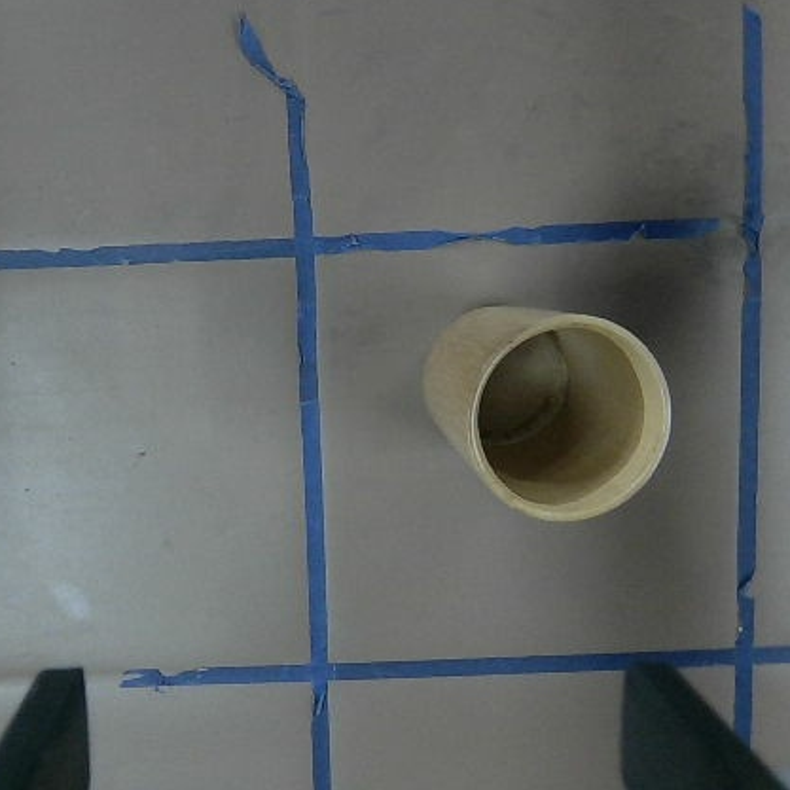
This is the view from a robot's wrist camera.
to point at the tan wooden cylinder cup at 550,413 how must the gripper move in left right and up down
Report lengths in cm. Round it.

Shift 13 centimetres to the right and 1 centimetre up.

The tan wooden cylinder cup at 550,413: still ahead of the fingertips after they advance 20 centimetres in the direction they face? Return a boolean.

True

